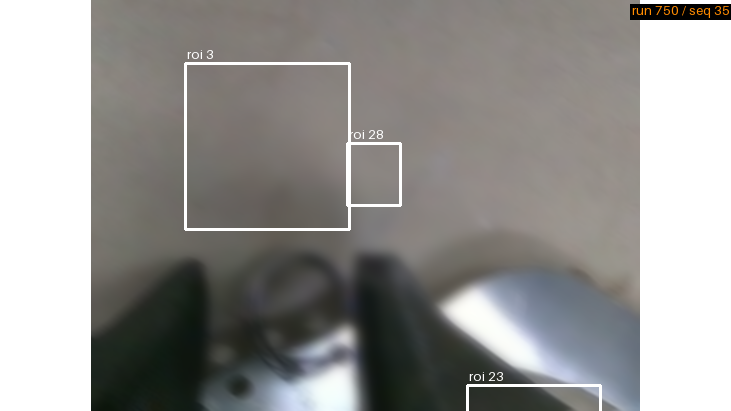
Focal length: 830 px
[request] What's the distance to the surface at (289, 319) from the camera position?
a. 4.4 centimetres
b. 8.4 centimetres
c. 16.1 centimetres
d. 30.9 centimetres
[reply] c
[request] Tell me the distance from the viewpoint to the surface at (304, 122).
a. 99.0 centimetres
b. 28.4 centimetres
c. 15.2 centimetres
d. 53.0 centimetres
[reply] c
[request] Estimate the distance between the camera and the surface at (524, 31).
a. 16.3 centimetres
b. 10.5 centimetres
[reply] a
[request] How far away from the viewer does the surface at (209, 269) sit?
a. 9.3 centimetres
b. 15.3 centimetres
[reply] b
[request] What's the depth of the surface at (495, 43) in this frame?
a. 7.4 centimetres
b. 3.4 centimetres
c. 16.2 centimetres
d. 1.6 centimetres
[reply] c
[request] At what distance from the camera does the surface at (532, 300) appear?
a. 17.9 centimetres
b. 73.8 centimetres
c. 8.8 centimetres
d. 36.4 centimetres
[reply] a
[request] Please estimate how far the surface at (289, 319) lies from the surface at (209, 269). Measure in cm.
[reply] 1.9 centimetres
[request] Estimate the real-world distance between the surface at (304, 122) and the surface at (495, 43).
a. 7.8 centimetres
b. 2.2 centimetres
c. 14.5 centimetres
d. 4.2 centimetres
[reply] d
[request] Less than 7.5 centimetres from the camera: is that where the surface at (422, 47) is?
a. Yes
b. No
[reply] b
